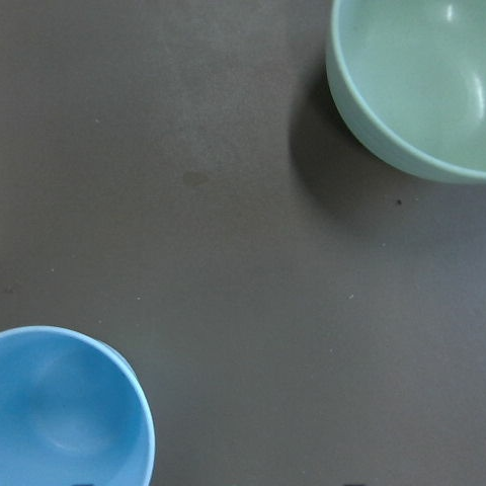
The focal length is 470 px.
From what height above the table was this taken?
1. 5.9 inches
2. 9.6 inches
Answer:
2. 9.6 inches
